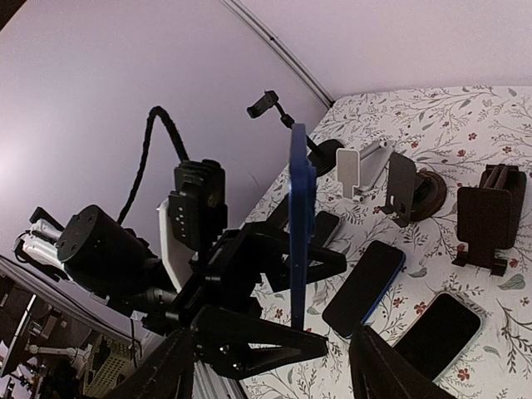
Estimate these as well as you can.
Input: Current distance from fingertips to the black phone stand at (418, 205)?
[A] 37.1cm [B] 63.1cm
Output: [A]
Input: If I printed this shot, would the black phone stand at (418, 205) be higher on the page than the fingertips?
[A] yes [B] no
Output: [A]
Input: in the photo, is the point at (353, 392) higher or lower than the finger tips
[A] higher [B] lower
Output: [B]
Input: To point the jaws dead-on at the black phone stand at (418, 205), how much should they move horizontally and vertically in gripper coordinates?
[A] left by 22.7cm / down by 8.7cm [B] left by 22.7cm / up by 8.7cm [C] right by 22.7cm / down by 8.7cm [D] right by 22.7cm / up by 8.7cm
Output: [C]
